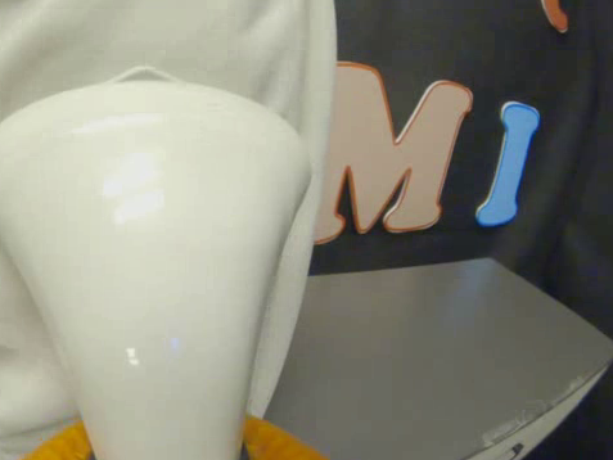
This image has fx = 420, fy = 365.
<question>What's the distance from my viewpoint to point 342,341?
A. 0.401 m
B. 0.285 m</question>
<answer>A. 0.401 m</answer>
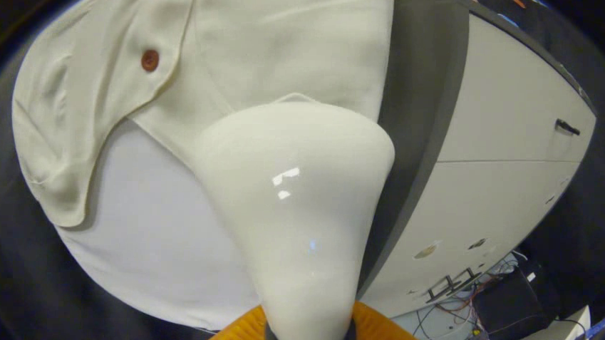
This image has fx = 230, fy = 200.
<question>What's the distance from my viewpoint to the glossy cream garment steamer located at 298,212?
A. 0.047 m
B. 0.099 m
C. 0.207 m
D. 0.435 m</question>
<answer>B. 0.099 m</answer>
